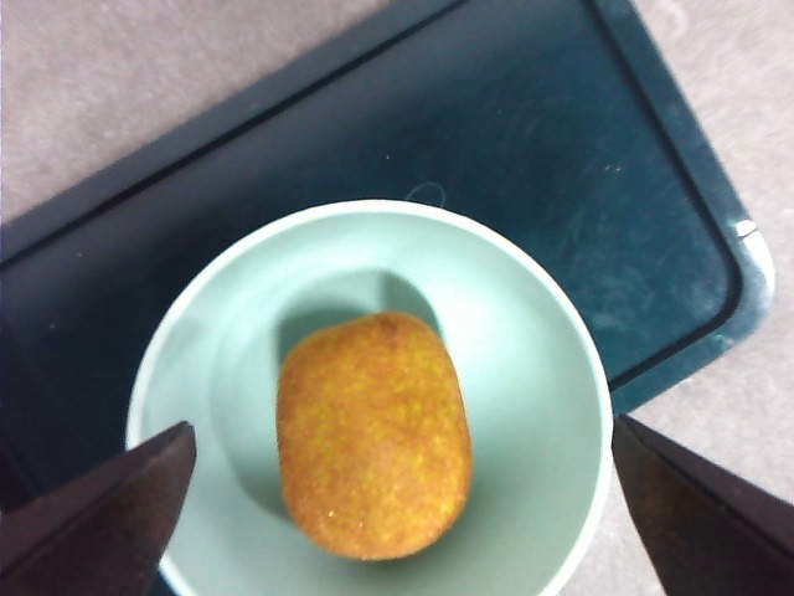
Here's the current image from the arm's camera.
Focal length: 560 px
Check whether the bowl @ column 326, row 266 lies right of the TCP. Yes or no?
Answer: No
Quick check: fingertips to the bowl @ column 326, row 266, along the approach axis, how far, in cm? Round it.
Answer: 8
